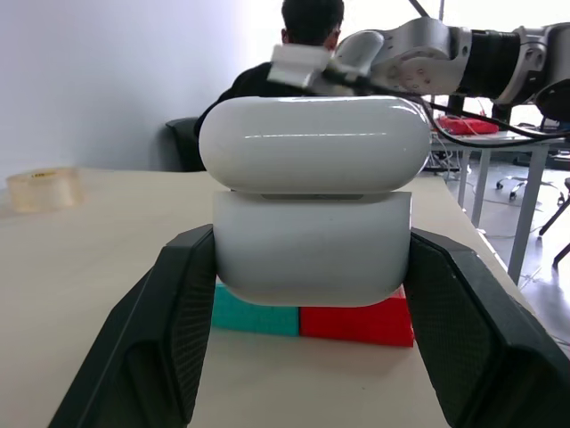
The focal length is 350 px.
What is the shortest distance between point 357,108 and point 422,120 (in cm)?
1.6

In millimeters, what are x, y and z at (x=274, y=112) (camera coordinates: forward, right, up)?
(83, -2, 24)

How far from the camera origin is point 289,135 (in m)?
0.081

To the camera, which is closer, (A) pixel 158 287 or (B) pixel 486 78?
(A) pixel 158 287

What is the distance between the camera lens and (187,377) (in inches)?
2.73

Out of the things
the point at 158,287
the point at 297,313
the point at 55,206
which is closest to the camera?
the point at 158,287

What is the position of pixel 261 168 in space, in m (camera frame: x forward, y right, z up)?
(0.083, -0.005, 0.011)

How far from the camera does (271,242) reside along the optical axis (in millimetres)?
87

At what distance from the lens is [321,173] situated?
3.23 inches

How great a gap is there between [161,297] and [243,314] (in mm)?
197

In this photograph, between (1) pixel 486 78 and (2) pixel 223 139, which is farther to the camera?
(1) pixel 486 78

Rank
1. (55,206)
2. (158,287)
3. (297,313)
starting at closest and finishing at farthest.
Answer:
(158,287) → (297,313) → (55,206)

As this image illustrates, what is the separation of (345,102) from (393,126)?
1.3 cm

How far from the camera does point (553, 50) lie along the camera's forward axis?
291mm

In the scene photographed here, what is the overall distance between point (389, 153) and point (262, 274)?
4.2 cm

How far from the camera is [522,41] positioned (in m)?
0.299

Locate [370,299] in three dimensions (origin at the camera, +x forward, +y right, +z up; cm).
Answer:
(8.9, 2.2, -2.1)

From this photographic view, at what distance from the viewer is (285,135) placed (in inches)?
3.20

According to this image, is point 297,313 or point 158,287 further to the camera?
point 297,313

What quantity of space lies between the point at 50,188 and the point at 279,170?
2.119 ft

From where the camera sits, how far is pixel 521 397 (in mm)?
61

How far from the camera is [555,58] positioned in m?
0.290

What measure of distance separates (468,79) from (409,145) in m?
0.298
